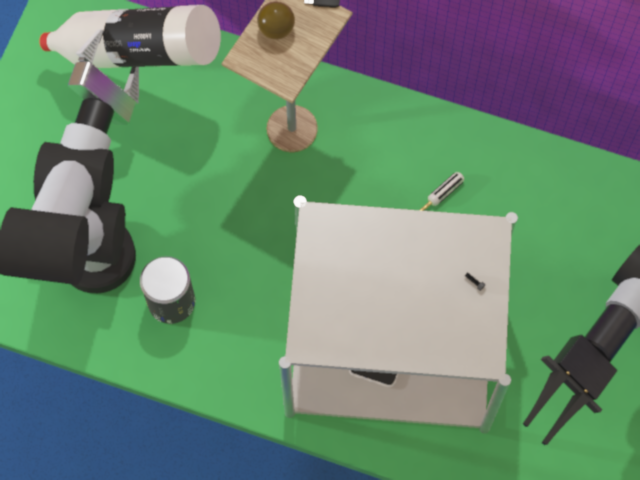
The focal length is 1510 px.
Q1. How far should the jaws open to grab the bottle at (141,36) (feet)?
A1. 0.3

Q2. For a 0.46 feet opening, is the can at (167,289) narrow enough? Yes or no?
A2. yes

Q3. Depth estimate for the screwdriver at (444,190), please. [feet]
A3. 7.8

